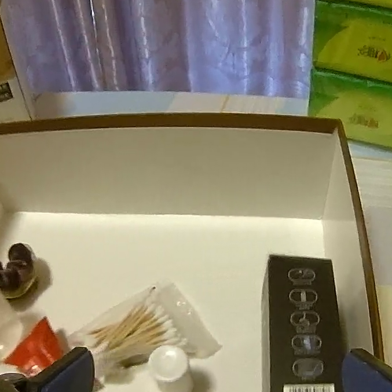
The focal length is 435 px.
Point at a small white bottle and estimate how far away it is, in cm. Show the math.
Location: (171, 371)
Opposite edges: (155, 382), (190, 366)
Apparent size = √((190 - 155)² + (382 - 366)²) = 38 px
Physical size ≈ 2.5 cm
Depth = focal length · physical size / apparent size = 435 · 2.5 / 38 = 28.6 cm
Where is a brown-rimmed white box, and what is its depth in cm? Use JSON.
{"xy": [157, 168], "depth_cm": 37.4}
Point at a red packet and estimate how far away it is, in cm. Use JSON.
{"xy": [35, 345], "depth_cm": 31.0}
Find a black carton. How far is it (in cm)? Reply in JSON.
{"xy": [307, 342], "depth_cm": 24.6}
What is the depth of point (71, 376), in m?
0.111
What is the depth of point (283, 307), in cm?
26.3
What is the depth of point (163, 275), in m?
0.380
